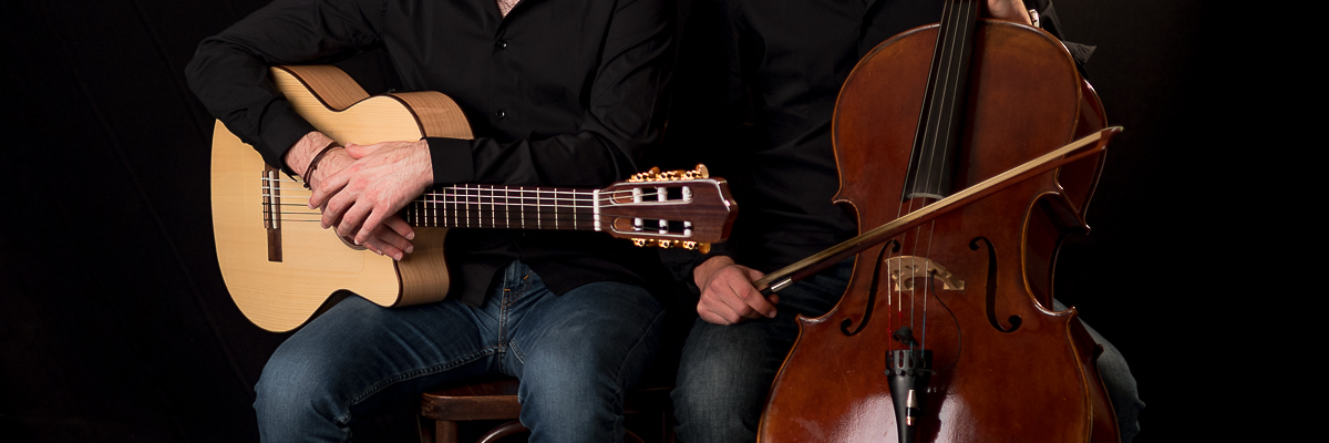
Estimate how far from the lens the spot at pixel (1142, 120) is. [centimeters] 224.4 cm
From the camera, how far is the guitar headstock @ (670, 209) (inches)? 56.1 in
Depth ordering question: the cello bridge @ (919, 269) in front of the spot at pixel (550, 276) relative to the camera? yes
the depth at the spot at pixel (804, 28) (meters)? 1.677 m
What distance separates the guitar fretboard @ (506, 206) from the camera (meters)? 1.565 m
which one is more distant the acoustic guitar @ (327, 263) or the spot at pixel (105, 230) the spot at pixel (105, 230)
